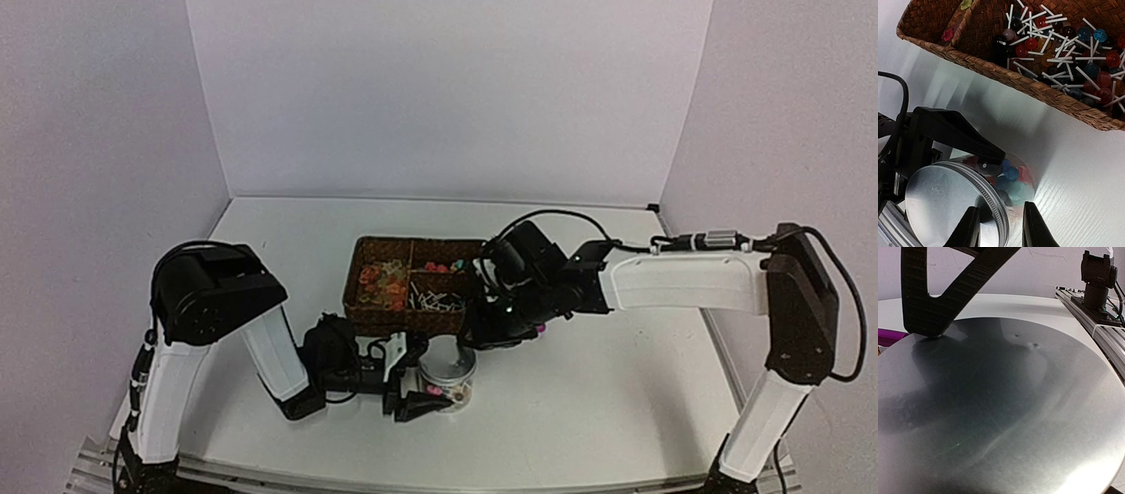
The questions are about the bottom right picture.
hand-frame displacement to the magenta scoop seen at (888, 337): Left by 5.7 inches, up by 1.1 inches and forward by 6.7 inches
delta to the metal rail seen at (1114, 334) (gripper frame): Right by 9.8 inches, up by 1.2 inches and forward by 8.3 inches
